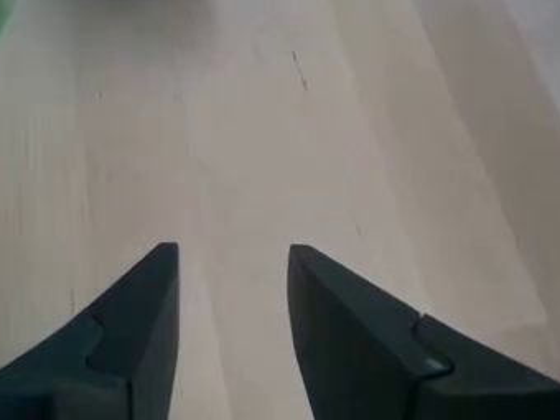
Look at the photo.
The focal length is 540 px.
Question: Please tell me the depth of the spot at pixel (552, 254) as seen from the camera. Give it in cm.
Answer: Around 26.7 cm

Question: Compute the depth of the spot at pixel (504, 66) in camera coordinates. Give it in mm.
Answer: Around 308 mm

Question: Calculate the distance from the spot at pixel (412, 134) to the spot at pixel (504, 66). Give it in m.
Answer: Around 0.072 m

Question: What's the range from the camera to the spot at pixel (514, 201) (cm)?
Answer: Around 27.5 cm

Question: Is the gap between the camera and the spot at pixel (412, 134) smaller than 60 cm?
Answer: Yes

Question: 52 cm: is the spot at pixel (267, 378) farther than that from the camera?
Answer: No

